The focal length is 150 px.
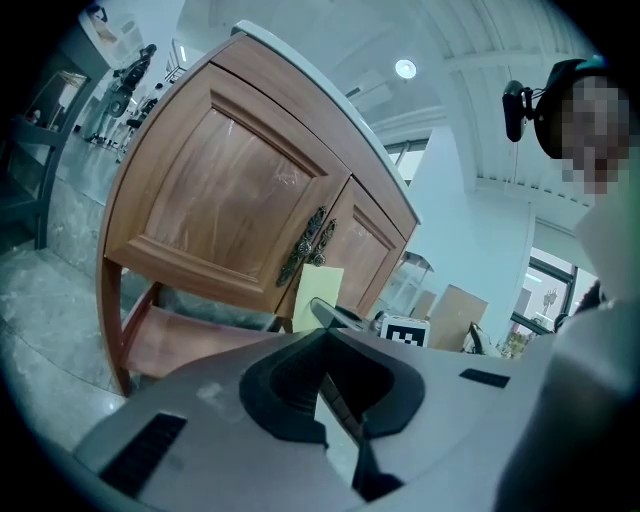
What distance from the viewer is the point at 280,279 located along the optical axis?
0.751 feet

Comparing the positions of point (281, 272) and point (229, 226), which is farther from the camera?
point (281, 272)

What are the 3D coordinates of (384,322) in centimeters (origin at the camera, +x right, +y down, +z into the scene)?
(7.9, 8.8, 17.9)

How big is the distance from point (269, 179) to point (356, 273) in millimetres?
259

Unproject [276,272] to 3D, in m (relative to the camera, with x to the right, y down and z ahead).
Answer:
(-0.071, 0.027, 0.225)

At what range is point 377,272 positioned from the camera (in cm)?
38.3

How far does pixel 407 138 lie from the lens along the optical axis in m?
3.542

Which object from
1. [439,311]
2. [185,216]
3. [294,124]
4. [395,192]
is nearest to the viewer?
[185,216]

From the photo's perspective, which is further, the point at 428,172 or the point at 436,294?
the point at 428,172

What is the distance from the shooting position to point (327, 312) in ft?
0.763

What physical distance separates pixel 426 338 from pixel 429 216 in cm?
285.7

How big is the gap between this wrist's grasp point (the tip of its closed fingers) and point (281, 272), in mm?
141

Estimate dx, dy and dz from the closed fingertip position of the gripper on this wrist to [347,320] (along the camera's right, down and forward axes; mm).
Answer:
(29, 46, 107)

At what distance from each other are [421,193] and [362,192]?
3.125 meters

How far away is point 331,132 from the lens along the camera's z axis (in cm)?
19.6

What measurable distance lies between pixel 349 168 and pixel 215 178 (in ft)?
0.663

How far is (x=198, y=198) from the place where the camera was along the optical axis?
150mm

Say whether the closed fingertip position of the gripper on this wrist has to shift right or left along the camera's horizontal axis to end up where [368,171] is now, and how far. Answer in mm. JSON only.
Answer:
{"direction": "right", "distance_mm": 77}

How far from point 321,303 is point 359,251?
0.461ft

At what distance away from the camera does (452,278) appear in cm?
175.8

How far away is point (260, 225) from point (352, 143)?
0.202 meters

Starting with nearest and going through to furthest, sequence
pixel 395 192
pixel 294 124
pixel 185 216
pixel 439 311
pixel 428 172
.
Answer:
pixel 185 216 < pixel 294 124 < pixel 395 192 < pixel 439 311 < pixel 428 172

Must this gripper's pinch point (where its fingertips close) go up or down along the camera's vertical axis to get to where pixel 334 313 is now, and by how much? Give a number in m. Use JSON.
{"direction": "down", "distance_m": 0.038}

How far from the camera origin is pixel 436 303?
179.7cm

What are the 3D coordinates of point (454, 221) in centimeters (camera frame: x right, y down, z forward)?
(211.6, -54.1, 195.6)

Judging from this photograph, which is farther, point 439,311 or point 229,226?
point 439,311

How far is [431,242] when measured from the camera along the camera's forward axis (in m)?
2.146
